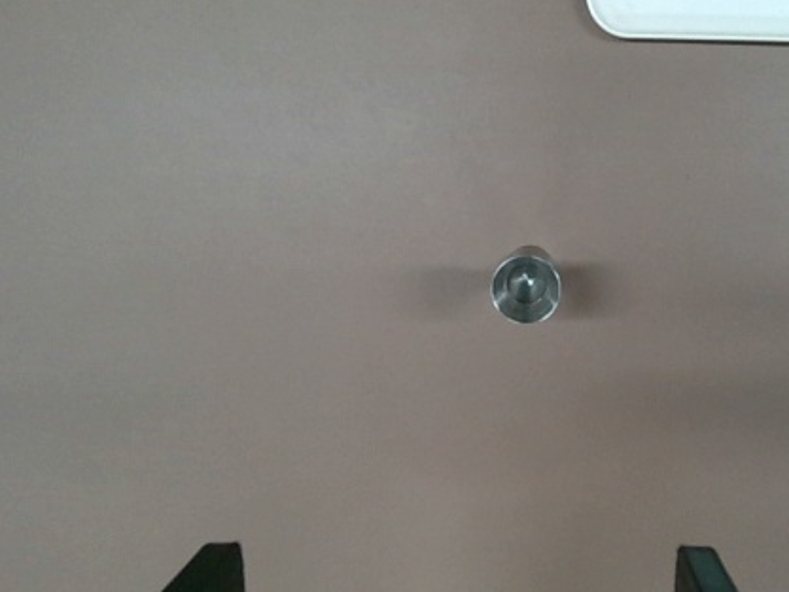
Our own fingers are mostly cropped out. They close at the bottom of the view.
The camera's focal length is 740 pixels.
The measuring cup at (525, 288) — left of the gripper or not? No.
